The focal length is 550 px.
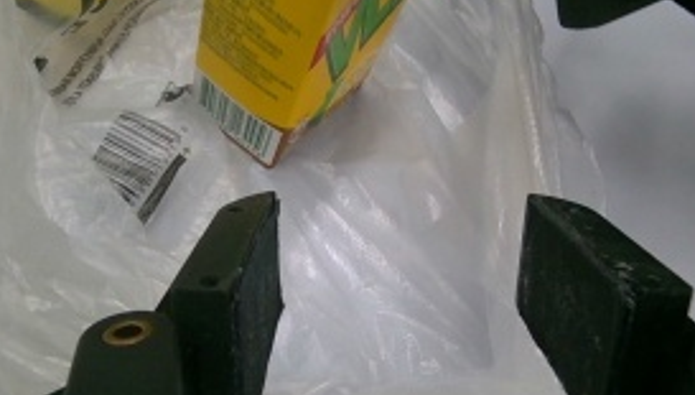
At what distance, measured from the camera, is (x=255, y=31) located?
0.164 m

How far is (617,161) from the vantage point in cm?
27.2

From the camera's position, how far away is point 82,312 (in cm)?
16.5

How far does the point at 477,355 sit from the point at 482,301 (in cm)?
2.1

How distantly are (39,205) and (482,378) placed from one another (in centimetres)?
15.8

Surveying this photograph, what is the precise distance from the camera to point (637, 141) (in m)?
0.284

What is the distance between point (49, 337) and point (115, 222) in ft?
0.131

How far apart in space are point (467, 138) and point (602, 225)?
0.158 metres

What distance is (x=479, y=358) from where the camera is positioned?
195 mm

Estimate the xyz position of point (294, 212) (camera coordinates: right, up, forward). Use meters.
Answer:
(-0.019, -0.006, 0.202)

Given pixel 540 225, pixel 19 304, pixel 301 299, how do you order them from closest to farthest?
pixel 540 225 → pixel 19 304 → pixel 301 299

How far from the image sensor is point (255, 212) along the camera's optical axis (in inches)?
3.78

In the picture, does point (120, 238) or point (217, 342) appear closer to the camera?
point (217, 342)

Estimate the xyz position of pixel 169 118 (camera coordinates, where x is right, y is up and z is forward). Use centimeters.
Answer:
(-6.5, 2.8, 20.2)

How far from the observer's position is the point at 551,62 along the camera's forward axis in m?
0.295

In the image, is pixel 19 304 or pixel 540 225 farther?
pixel 19 304

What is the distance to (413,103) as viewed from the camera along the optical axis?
24.2 centimetres

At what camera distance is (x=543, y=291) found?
0.092 m

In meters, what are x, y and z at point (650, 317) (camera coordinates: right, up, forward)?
(0.039, -0.015, 0.069)

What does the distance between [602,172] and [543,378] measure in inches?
4.47

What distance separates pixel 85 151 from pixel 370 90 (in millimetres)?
115

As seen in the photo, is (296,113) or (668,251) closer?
(296,113)

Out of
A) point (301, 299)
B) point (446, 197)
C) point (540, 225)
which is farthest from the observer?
point (446, 197)
